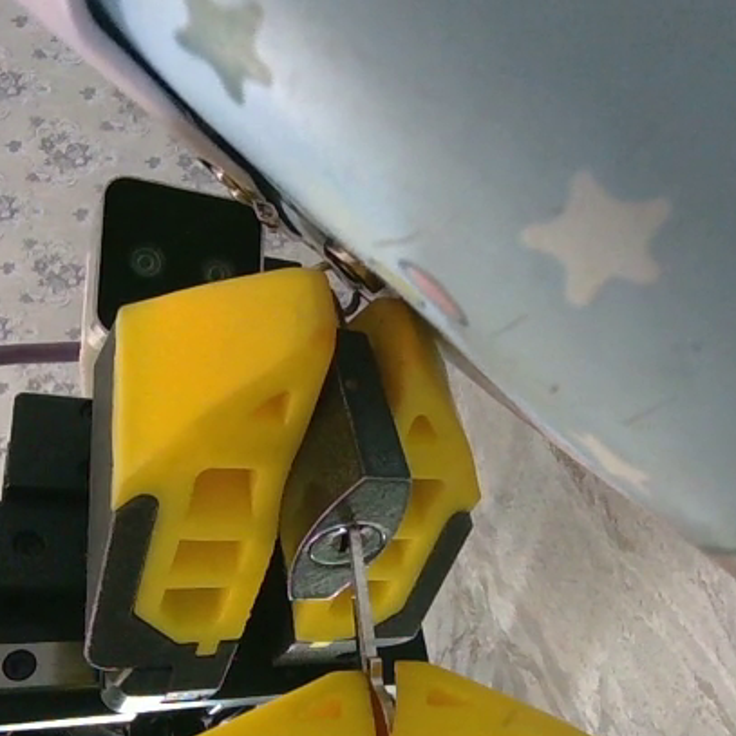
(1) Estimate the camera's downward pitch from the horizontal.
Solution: approximately 9 deg
